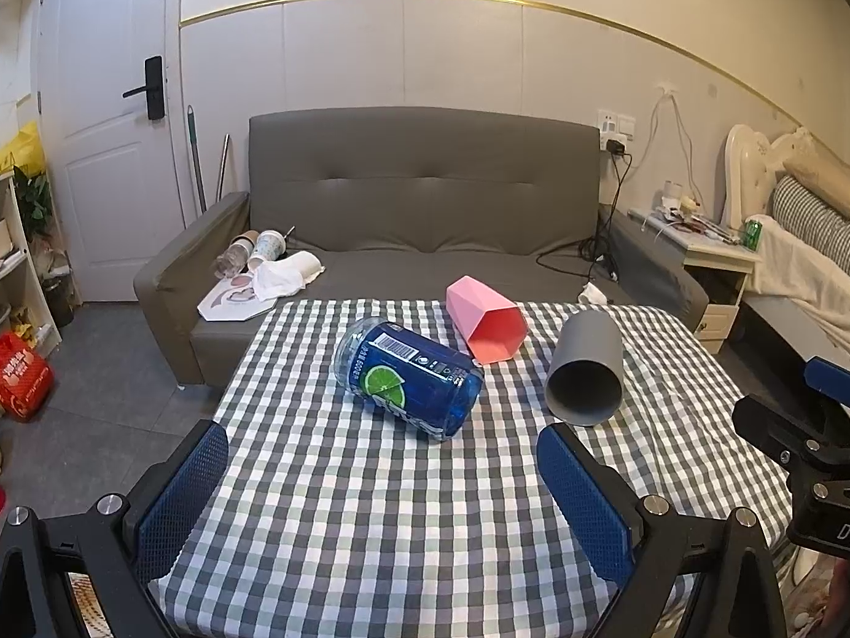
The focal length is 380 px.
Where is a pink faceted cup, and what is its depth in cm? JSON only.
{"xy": [488, 327], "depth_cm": 36.7}
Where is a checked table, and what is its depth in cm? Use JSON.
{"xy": [371, 542], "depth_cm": 21.4}
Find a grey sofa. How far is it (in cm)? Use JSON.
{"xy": [421, 192], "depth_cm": 110.7}
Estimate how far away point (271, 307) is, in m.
0.87
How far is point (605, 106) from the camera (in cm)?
101.8
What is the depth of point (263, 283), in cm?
94.2
